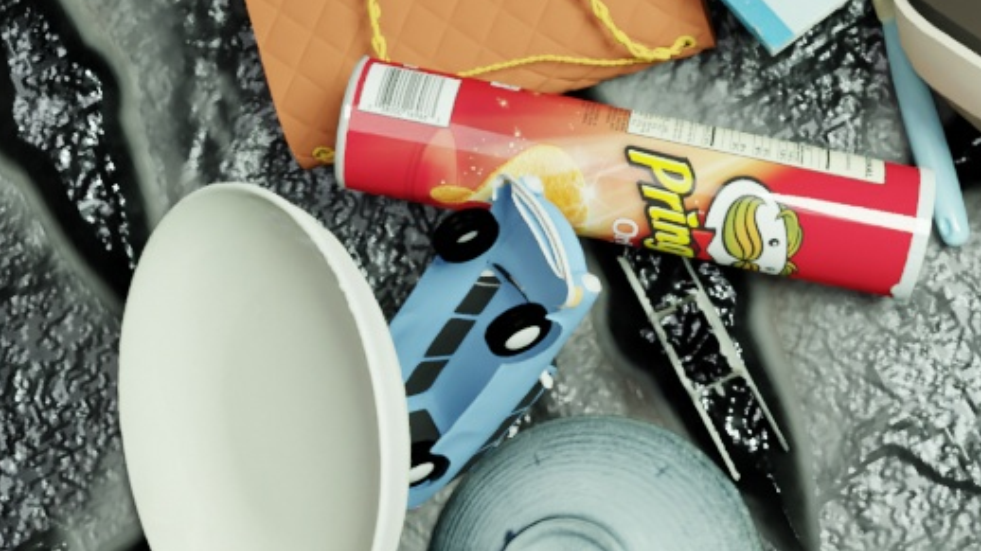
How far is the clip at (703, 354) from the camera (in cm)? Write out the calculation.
Edge pixels: (649, 250), (776, 487)
Real size ≈ 10.2 cm
Size in pixels = sqrt((776 - 649)^2 + (487 - 250)^2) = 269 px
Focal length ≈ 1740 px
Depth = focal length * real size / size in pixels = 1740 * 10.2 / 269 = 66.0 cm
